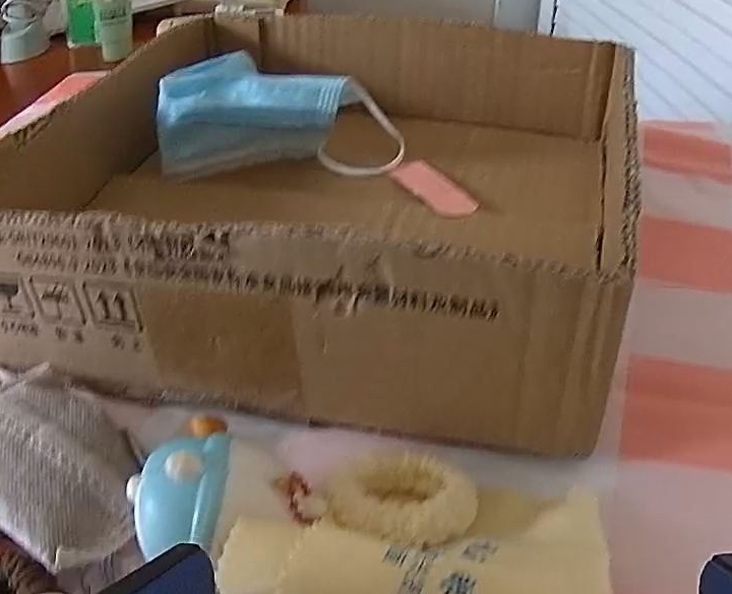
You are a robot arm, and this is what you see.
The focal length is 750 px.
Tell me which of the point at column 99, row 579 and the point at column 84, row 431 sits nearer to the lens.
the point at column 99, row 579
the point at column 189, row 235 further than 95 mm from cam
yep
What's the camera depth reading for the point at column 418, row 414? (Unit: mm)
roughly 242 mm
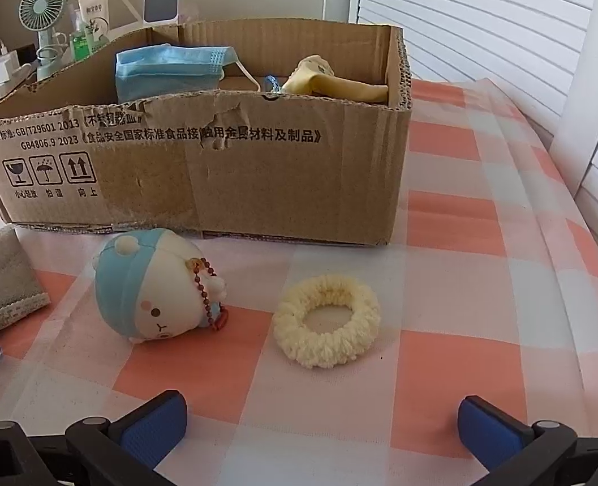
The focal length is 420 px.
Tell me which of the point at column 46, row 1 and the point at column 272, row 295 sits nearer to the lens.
the point at column 272, row 295
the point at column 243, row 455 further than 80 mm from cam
yep
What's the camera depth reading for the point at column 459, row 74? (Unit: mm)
roughly 546 mm
